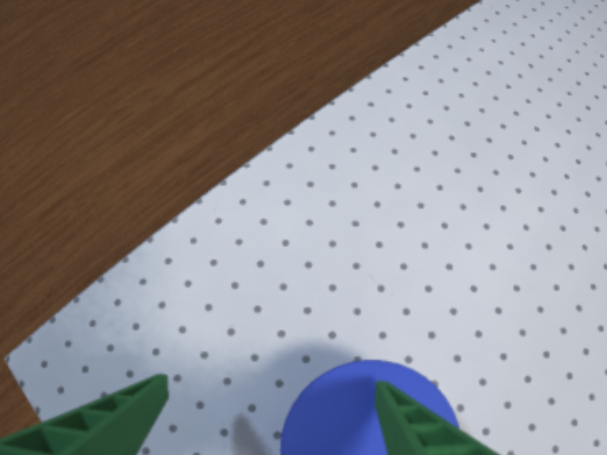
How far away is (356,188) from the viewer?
221 millimetres

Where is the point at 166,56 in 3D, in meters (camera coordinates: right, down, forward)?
(-0.456, -0.566, 1.554)

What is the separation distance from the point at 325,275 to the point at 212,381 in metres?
0.062

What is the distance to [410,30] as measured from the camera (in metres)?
1.608

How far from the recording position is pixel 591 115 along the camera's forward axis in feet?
0.802

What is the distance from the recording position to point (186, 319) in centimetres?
19.3

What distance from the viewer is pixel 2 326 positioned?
111.6 centimetres

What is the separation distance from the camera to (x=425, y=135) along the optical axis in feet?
0.773

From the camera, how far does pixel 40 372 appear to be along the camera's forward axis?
181 mm

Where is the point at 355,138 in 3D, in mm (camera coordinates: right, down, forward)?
(25, -42, 234)

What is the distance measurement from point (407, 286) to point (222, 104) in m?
1.336

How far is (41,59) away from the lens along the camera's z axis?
1581mm

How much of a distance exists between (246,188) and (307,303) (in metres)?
0.060

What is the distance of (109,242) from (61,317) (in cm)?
111.2

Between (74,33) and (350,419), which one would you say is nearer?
(350,419)

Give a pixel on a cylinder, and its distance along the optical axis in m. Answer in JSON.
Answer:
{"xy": [350, 447], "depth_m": 0.134}
